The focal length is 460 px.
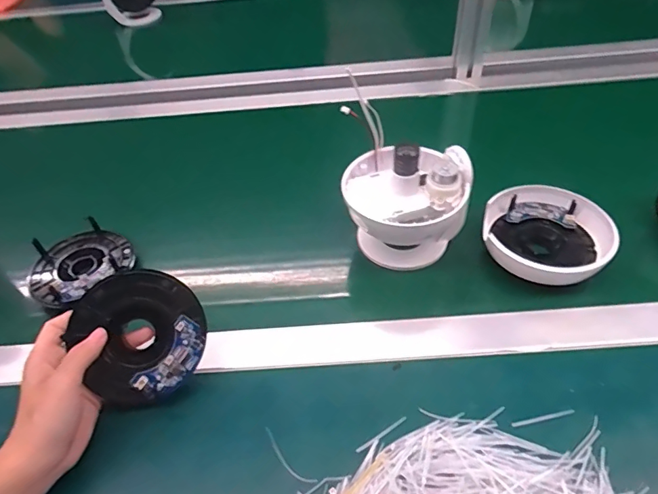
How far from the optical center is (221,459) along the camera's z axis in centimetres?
34.5

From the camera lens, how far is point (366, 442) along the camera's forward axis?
0.35m

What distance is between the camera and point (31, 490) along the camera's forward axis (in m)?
0.31

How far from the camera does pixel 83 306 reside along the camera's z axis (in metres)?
0.37

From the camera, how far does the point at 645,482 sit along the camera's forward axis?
1.045 ft

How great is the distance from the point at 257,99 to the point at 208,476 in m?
0.61

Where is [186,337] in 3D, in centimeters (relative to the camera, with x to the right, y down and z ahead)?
(-11.5, 7.3, 37.2)

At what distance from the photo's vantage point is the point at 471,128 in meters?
0.80

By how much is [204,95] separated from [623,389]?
2.299ft

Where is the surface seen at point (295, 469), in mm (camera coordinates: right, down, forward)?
(-24, 160, 334)

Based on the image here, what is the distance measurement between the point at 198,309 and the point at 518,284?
31.1 centimetres

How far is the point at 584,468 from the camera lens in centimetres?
32.5

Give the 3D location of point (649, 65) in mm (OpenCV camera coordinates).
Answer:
(526, -298, 759)

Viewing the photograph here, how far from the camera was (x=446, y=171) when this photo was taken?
42.1 centimetres

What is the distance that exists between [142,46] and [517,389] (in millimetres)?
1105

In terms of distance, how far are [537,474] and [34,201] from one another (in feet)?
2.70

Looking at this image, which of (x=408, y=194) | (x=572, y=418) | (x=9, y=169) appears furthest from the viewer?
(x=9, y=169)

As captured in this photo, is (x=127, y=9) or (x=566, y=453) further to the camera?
(x=127, y=9)

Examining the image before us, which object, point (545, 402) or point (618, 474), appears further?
point (545, 402)

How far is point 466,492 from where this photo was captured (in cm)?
31.6

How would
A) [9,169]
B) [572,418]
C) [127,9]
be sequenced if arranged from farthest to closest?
[127,9] → [9,169] → [572,418]

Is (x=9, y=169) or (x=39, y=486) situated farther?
(x=9, y=169)

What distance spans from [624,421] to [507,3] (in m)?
0.95
